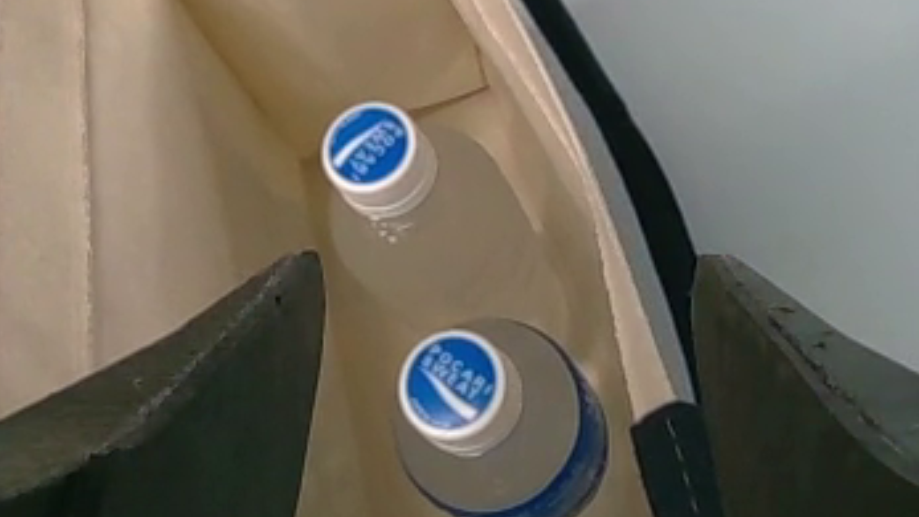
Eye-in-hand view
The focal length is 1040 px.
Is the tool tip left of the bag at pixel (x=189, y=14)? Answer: No
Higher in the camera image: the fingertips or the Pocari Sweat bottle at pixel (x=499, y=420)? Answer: The fingertips
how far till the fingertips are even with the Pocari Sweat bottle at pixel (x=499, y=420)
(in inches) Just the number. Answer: 1.5
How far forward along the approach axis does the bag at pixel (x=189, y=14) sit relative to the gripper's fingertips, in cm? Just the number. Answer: 20.3
